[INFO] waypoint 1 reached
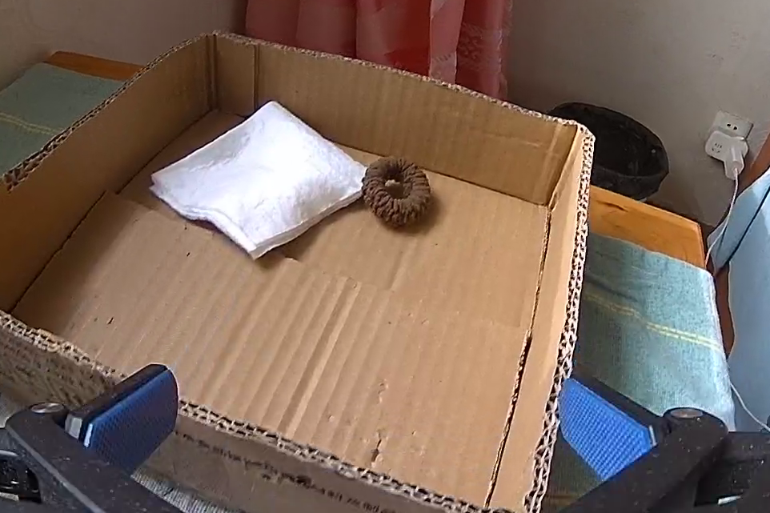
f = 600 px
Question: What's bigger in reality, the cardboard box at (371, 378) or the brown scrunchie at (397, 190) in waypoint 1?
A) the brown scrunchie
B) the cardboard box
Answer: B) the cardboard box

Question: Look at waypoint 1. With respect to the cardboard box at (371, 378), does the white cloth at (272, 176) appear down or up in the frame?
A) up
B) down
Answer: A) up

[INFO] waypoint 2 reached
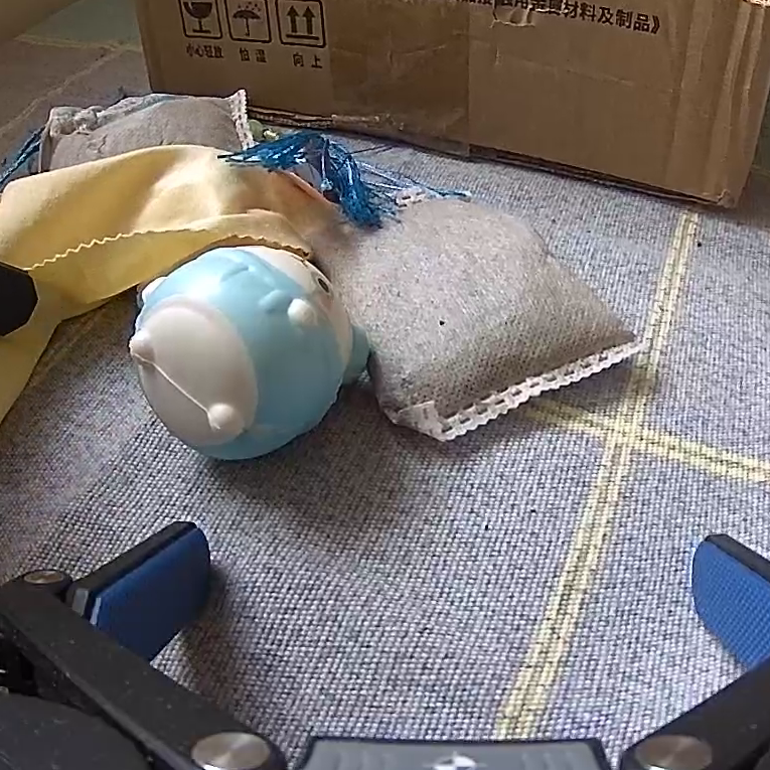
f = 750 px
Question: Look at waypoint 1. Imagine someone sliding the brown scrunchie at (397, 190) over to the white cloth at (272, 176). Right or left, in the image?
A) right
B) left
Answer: B) left

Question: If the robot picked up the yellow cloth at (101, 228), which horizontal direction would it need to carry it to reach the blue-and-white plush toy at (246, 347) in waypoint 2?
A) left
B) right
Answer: B) right

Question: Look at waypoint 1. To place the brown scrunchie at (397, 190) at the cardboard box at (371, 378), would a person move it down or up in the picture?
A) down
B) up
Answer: A) down

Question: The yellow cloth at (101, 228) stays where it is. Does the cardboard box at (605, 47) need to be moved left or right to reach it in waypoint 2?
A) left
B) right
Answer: A) left

